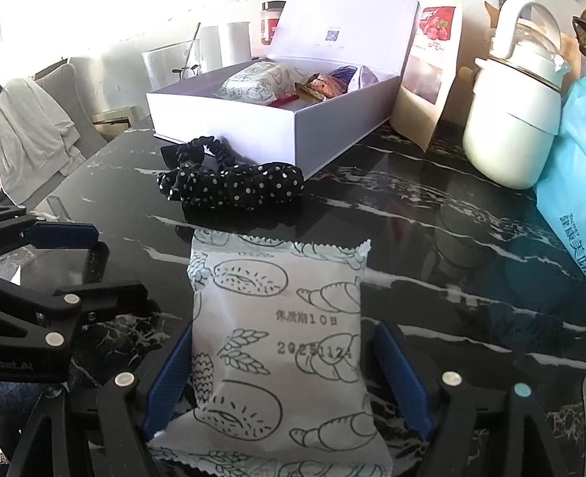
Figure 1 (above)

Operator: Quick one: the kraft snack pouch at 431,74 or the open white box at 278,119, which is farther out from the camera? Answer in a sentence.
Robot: For the open white box at 278,119 versus the kraft snack pouch at 431,74, the deeper object is the kraft snack pouch.
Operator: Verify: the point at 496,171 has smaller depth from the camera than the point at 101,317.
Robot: no
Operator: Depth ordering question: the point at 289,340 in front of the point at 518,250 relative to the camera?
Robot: yes
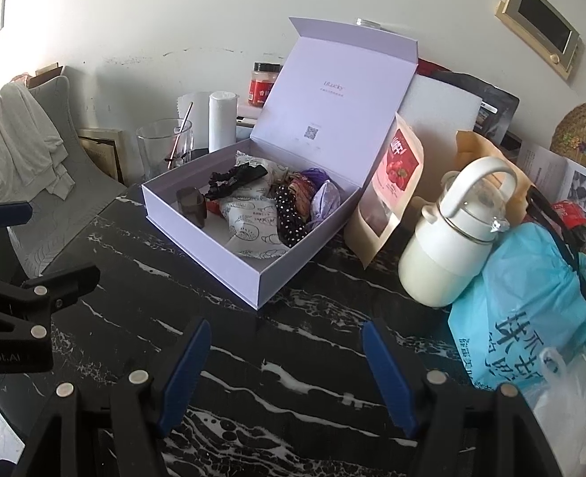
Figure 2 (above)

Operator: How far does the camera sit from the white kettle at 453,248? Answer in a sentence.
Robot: From the viewpoint of this photo, the white kettle at 453,248 is 9.9 in away.
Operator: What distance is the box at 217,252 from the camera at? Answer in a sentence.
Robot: Looking through the camera, the box at 217,252 is about 10.9 in away.
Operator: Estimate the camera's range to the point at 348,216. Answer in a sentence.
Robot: The point at 348,216 appears at a camera distance of 15.8 in.
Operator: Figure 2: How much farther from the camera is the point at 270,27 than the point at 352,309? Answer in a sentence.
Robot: Taking the point at 352,309 as the reference, the point at 270,27 is farther away by 7.7 in.
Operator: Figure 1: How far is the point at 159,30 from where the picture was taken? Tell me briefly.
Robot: The scene depth at the point at 159,30 is 21.7 in.
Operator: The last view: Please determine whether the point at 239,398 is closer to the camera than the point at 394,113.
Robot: yes
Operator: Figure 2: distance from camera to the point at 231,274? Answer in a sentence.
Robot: The estimated depth of the point at 231,274 from the camera is 11.1 in.
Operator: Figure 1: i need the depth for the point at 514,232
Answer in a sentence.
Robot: The point at 514,232 has a depth from the camera of 6.6 in.
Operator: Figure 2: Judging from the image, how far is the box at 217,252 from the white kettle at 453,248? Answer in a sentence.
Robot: Taking depth into account, the box at 217,252 and the white kettle at 453,248 are 9.8 in apart.
